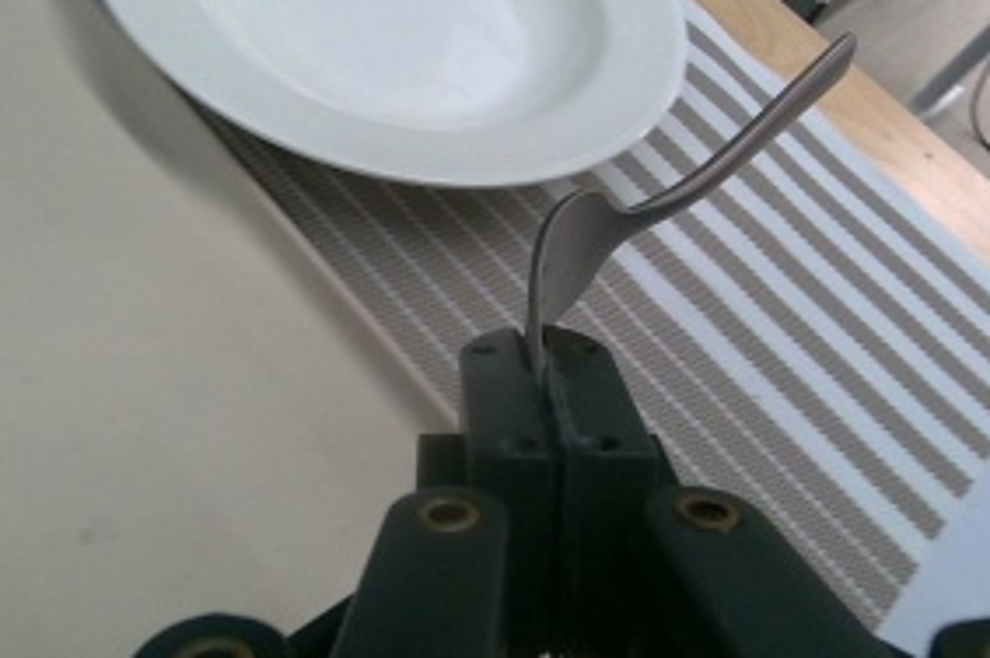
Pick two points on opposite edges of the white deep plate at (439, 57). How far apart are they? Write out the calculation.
Actual span ≈ 17.6 cm
Opposite edges: (152, 57), (683, 57)
Span in pixels = 683 - 152 = 531 px
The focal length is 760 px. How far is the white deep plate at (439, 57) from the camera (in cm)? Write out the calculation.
Distance = focal length × actual span / span in pixels = 760 × 17.6 / 531 = 25.2 cm
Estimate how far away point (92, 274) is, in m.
0.209
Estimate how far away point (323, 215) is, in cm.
24.0
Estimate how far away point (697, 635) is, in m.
0.060
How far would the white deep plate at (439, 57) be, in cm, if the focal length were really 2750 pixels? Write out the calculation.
Distance = focal length × actual span / span in pixels = 2750 × 17.6 / 531 = 91.1 cm
